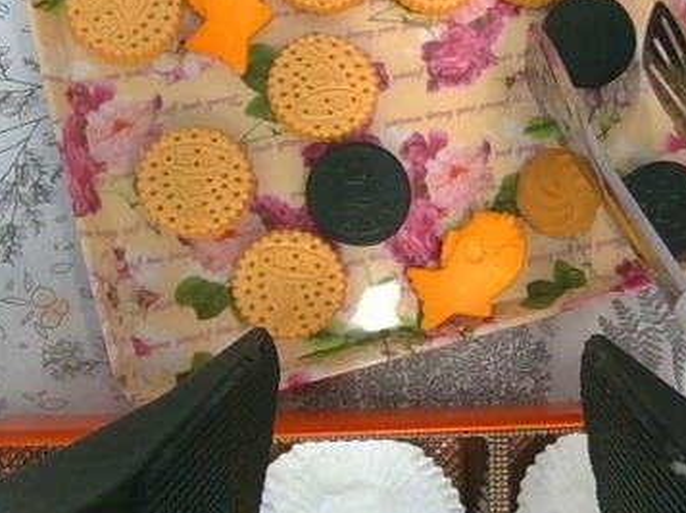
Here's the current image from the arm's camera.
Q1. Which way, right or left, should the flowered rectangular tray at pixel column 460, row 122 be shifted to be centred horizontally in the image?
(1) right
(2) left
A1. 2

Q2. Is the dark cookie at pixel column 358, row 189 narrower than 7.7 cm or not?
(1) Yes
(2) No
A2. 1

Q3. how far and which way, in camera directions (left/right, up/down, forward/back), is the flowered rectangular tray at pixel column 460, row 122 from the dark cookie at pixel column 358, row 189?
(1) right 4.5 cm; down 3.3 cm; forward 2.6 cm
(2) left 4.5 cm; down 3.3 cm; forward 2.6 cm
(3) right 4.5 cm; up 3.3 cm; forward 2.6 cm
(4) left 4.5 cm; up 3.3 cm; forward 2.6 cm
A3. 3

